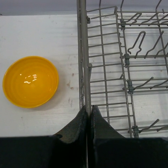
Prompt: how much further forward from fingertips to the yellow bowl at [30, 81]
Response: 6.3 inches

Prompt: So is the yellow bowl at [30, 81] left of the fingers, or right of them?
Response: left

